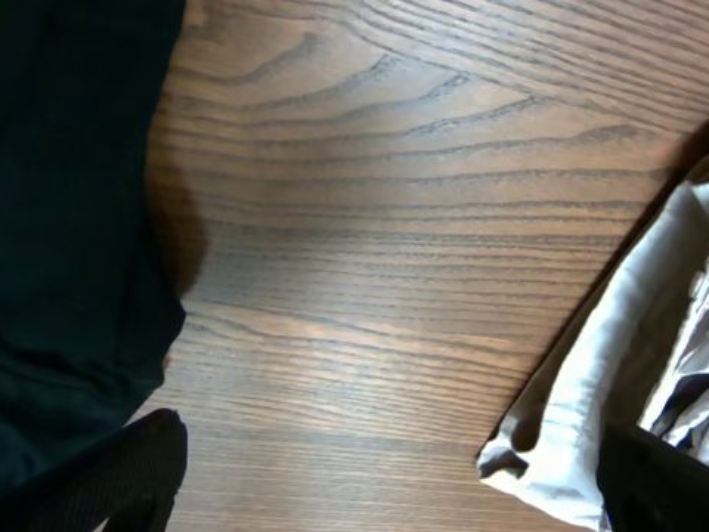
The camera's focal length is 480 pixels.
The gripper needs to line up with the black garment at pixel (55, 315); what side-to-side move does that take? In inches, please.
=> 4.9 in to the left
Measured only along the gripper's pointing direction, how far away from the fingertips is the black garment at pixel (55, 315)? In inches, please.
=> 3.1 in
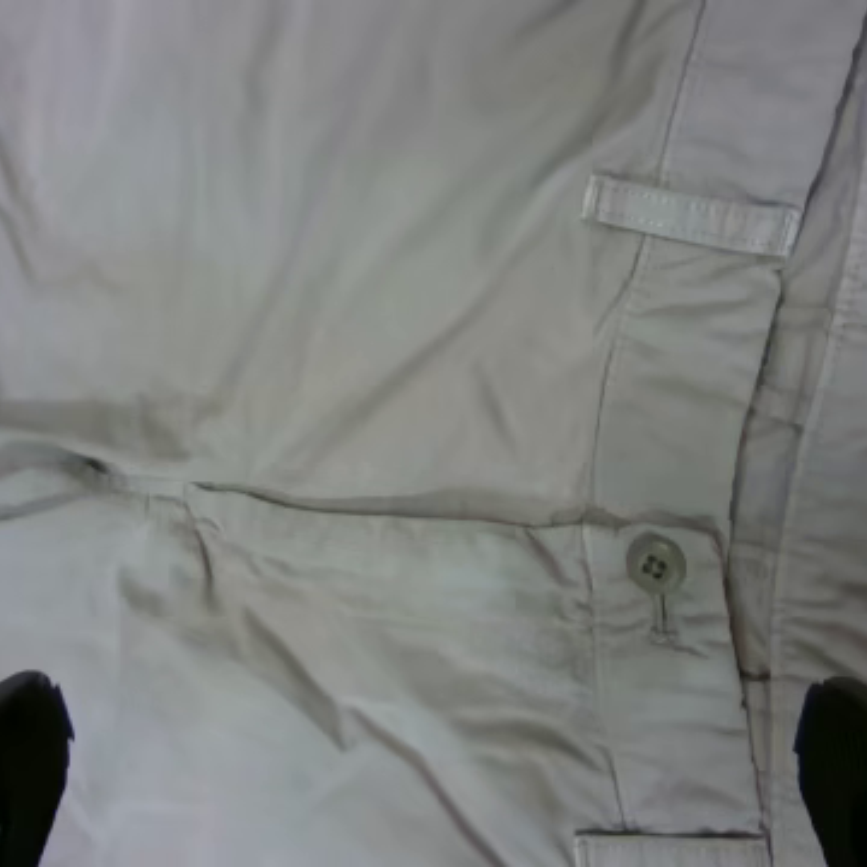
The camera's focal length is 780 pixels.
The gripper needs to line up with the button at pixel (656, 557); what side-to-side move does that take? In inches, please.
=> 2.6 in to the right
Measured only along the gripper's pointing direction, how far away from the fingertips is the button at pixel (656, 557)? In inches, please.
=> 4.9 in
